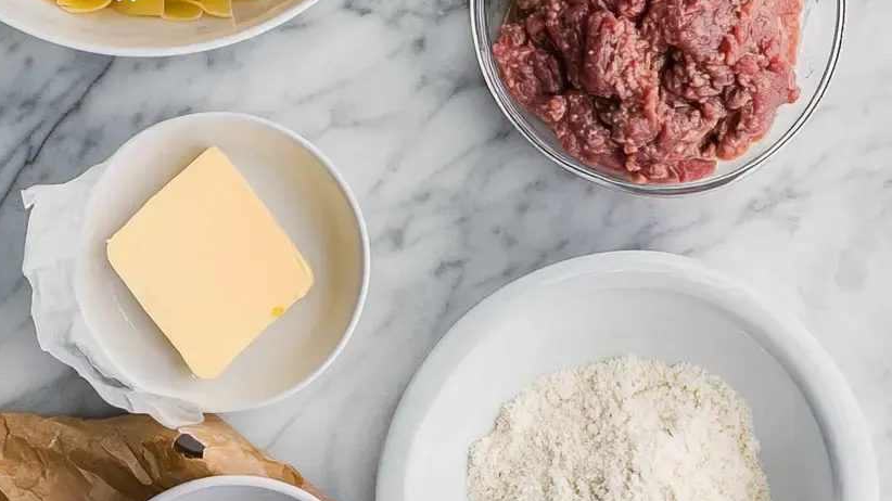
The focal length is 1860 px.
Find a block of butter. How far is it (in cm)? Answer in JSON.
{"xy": [211, 261], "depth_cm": 66.7}
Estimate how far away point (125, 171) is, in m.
0.675
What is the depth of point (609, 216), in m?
0.701
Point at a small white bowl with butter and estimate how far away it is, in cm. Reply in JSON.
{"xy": [220, 260], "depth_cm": 66.8}
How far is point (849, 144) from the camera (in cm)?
70.0
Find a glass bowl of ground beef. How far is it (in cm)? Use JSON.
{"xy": [658, 1], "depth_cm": 62.9}
